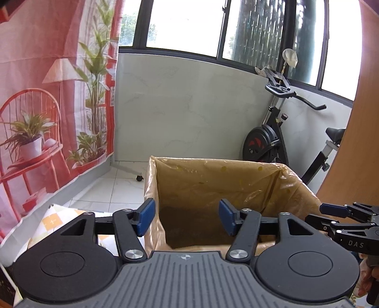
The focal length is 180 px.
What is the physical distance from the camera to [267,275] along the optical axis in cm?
4.6

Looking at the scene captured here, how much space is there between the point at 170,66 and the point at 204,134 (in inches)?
24.84

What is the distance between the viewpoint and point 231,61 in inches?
53.13

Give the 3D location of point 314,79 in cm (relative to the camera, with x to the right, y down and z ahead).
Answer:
(103.0, -64.9, 106.4)

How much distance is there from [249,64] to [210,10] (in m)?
0.633

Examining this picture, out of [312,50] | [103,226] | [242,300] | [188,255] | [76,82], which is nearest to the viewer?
[242,300]

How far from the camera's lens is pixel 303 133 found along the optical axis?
3.593 ft

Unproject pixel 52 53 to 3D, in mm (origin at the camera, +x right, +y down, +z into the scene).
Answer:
(-584, -468, 511)

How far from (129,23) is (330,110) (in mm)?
1634

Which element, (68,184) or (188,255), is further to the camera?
(68,184)

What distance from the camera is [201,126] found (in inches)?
57.83

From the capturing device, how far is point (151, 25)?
116.4 centimetres

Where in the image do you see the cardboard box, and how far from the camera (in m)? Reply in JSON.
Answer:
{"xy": [213, 187], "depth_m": 0.318}

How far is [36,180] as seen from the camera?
0.602 meters

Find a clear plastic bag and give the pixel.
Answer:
[294,187]

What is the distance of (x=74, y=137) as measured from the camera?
0.813m

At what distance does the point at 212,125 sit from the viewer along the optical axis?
148.2 centimetres

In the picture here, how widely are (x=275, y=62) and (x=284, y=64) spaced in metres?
0.216

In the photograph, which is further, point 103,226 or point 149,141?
point 149,141
